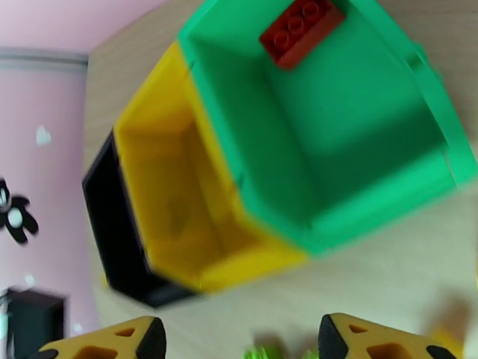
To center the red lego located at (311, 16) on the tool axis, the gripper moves 5 cm to the right and 9 cm up.
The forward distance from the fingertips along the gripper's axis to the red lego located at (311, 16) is 17 cm.
